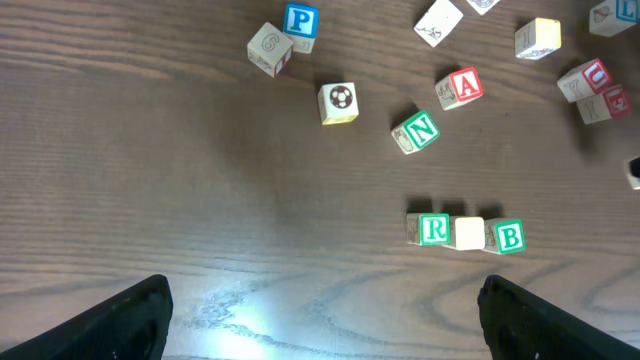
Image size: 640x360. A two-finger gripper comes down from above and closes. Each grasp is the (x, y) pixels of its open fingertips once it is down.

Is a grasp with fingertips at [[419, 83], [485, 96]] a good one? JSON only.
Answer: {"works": true}

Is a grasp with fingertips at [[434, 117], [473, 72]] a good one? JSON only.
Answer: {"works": true}

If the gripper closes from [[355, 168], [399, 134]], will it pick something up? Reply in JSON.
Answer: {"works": false, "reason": "finger_hits_object"}

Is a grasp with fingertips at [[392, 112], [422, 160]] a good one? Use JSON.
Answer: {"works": true}

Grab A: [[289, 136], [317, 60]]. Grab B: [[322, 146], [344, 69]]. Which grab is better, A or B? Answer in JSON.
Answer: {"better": "B", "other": "slips"}

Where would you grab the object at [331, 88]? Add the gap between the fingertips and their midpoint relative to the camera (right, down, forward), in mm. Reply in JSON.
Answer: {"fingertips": [[307, 110], [360, 105]], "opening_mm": 53, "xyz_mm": [12, -71, 317]}

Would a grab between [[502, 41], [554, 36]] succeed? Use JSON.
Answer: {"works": true}

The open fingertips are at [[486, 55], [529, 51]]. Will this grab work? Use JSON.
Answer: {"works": false, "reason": "finger_hits_object"}

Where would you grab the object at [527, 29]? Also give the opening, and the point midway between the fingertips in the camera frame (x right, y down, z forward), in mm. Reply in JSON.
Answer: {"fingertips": [[530, 13], [530, 75]], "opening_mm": 72, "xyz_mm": [234, -152, 360]}

